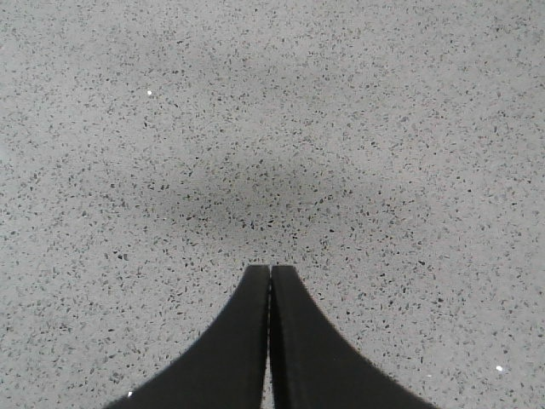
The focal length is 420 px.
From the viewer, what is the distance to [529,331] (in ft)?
0.833

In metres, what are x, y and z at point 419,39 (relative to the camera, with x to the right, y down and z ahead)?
(0.111, -0.115, 0.314)

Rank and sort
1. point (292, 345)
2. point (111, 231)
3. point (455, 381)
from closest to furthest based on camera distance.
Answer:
point (292, 345), point (455, 381), point (111, 231)

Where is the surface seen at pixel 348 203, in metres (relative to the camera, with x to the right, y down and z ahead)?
(0.052, 0.006, 0.277)

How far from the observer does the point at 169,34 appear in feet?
1.032

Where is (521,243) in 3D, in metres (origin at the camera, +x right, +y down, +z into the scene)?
(0.160, 0.031, 0.270)

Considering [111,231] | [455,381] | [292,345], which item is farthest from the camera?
[111,231]

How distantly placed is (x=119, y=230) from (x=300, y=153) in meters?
0.129

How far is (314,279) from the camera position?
26.2cm

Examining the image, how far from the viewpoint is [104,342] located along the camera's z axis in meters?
0.252

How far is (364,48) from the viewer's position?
1.023 feet

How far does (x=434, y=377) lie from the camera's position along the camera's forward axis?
0.246 m

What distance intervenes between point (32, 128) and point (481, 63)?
322 mm

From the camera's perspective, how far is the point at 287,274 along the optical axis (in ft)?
0.348

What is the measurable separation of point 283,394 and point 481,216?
0.243 metres

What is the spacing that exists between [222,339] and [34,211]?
24.7 centimetres

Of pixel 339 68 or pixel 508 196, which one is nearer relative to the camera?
pixel 508 196

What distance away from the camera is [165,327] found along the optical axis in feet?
0.835

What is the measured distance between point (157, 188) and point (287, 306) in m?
0.208

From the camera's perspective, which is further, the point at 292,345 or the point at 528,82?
the point at 528,82

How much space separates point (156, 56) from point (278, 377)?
0.274m

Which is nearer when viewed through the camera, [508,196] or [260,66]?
[508,196]

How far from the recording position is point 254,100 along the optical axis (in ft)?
0.982
